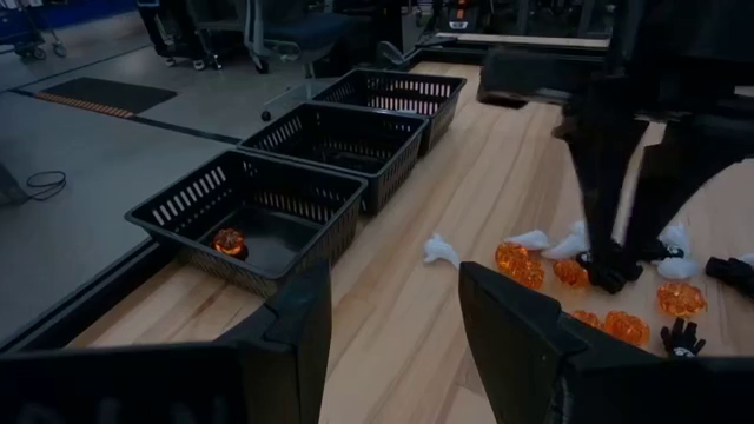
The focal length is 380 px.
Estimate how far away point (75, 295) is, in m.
0.27
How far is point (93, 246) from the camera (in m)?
1.64
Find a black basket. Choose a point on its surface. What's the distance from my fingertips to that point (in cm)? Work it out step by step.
Where the fingertips would meet: at (415, 282), depth ~ 11.0 cm
Black basket: at (284, 200), depth ~ 34.8 cm
Forward = object depth - fingertip depth = 34.8 - 11.0 = 23.8 cm
Right of the fingertips ~ -9.7 cm
Down from the fingertips ~ -3.2 cm
Distance = sqrt(forward**2 + right**2 + down**2) = sqrt(23.8**2 + (-9.7)**2 + (-3.2)**2) = 25.9 cm
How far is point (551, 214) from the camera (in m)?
0.32
